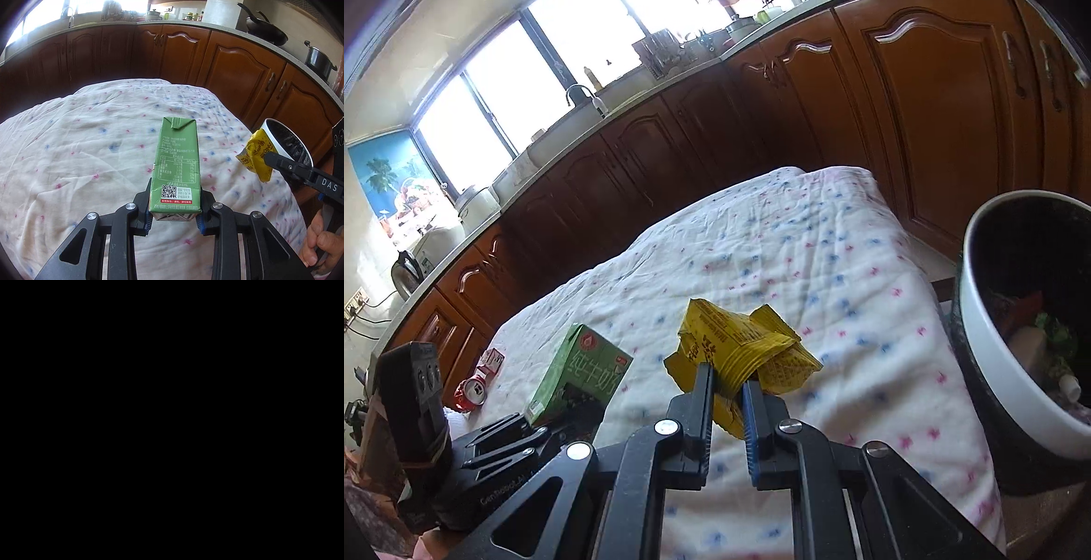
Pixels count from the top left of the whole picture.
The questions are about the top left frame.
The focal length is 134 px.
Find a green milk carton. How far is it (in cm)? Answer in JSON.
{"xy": [176, 170], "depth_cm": 9.1}
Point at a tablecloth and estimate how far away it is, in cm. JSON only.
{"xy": [86, 140], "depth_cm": 18.0}
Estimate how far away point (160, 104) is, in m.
0.28
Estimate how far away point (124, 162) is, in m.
0.17
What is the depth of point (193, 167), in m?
0.09
